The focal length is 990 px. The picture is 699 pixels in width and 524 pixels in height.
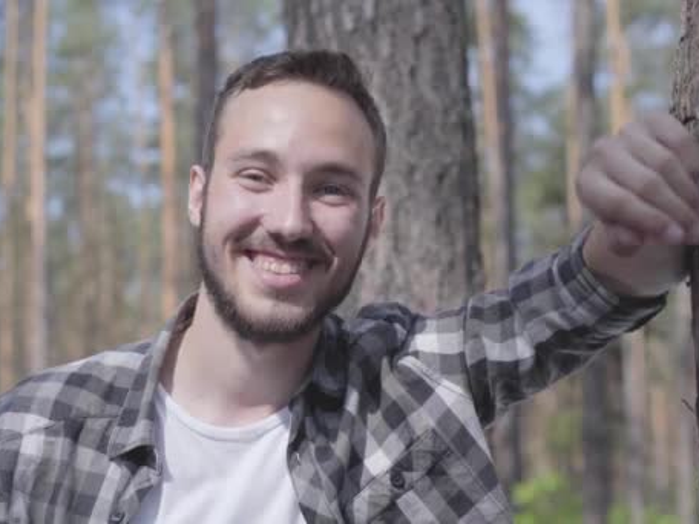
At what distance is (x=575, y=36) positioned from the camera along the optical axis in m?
12.9

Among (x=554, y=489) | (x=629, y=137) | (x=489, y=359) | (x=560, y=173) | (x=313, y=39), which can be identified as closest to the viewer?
(x=629, y=137)

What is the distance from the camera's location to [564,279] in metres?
1.59

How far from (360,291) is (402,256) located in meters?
0.19

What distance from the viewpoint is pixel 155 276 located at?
3037 cm

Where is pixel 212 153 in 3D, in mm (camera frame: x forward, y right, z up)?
(1846, -257, 202)

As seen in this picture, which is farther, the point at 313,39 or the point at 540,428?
the point at 540,428

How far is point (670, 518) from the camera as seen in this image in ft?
58.3

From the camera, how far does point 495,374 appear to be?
5.57 feet

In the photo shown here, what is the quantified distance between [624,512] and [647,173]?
1753cm

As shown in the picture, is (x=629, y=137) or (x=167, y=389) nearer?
(x=629, y=137)

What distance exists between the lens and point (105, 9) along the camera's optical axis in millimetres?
23352

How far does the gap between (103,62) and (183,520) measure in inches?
1019

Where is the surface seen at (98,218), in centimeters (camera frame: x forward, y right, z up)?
(2668, -679, 118)

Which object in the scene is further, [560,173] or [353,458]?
[560,173]

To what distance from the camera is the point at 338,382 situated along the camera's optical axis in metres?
1.77

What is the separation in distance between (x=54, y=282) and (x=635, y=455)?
72.4 ft

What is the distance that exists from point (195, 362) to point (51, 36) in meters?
19.1

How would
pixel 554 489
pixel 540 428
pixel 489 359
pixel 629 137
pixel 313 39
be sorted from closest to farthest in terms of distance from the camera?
pixel 629 137 < pixel 489 359 < pixel 313 39 < pixel 554 489 < pixel 540 428

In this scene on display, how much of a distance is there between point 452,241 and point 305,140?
68.7 inches

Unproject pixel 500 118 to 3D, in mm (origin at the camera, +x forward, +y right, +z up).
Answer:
(13691, 2086, 1981)

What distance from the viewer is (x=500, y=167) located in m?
13.5

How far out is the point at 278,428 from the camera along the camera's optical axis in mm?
1751
